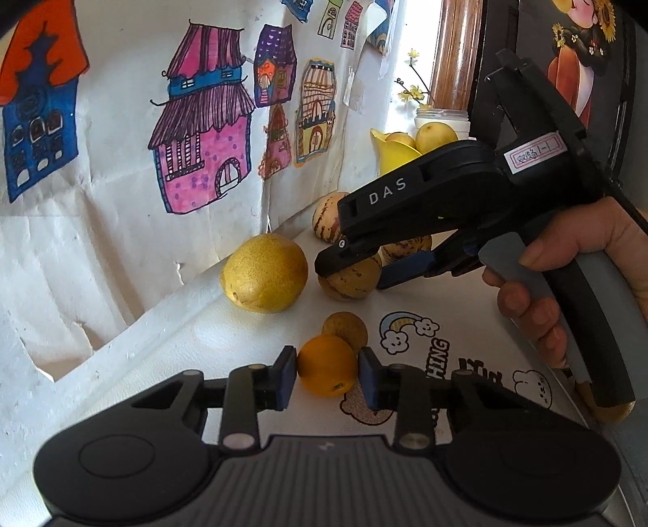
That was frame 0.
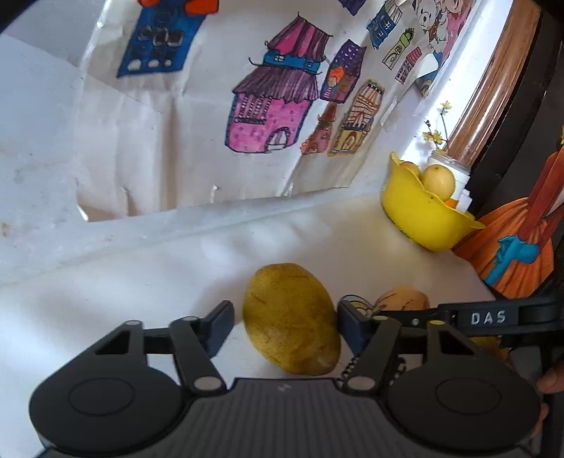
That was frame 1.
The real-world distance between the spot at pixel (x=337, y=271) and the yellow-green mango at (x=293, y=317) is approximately 14cm.
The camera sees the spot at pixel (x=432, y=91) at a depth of 38cm.
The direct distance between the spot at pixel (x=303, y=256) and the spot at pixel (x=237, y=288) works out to 9cm.
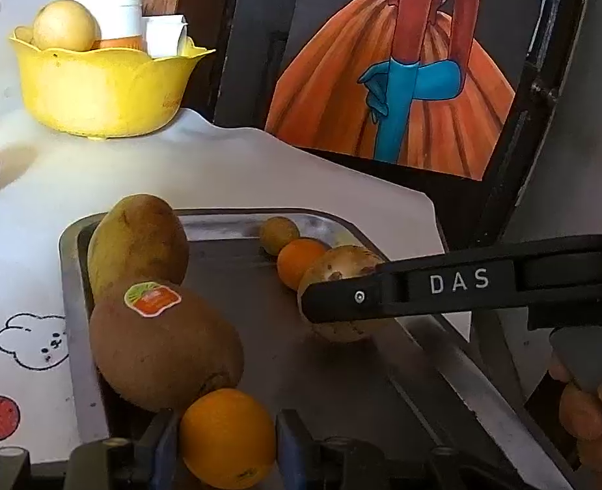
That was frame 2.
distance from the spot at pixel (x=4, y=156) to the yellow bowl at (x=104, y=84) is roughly 11cm
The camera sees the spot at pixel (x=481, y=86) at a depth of 99cm.
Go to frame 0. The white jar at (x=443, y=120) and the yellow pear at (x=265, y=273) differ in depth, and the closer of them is the yellow pear.
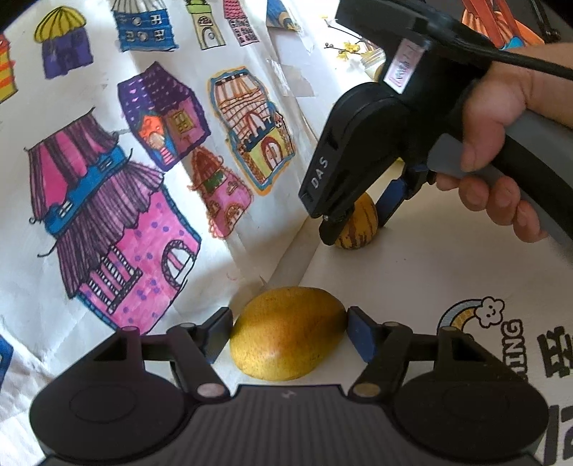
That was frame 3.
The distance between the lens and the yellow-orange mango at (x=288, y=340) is 12cm.
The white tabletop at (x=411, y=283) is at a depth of 17cm.
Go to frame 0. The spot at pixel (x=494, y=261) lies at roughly 14cm from the camera.
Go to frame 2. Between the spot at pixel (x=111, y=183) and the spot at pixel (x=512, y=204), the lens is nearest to the spot at pixel (x=111, y=183).
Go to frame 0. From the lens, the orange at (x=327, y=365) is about 14cm away.
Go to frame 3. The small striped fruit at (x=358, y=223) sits 21cm from the camera.
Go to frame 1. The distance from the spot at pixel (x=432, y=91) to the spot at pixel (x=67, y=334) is 59cm.
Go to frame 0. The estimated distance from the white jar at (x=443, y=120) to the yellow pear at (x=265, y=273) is 32cm.
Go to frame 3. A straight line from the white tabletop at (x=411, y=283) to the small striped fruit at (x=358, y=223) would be 7cm long.
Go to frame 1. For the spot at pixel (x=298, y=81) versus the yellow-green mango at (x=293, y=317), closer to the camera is the yellow-green mango at (x=293, y=317).
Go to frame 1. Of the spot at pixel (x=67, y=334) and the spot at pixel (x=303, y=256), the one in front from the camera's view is the spot at pixel (x=67, y=334).
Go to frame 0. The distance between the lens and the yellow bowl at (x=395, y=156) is 37cm.
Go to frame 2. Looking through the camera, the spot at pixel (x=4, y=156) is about 36cm away.
